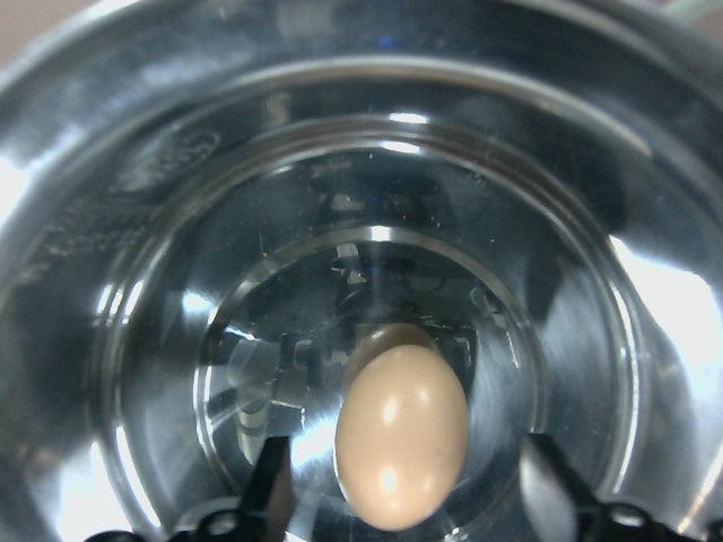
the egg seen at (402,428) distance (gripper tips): 1.4 centimeters
